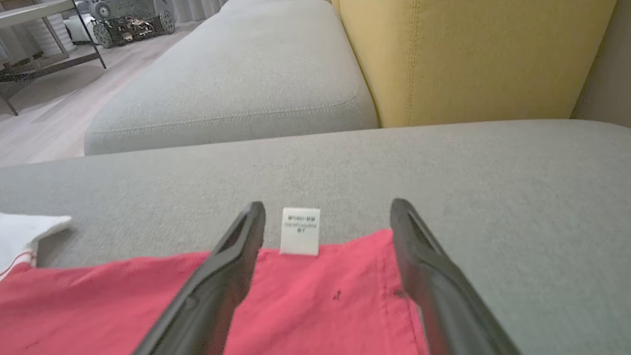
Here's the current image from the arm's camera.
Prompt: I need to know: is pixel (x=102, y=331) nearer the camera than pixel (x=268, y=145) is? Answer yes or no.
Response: yes

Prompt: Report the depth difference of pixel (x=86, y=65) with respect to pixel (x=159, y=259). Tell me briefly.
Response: 86.5 in farther.

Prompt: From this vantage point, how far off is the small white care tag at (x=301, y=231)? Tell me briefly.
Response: Somewhere near 8.4 in.

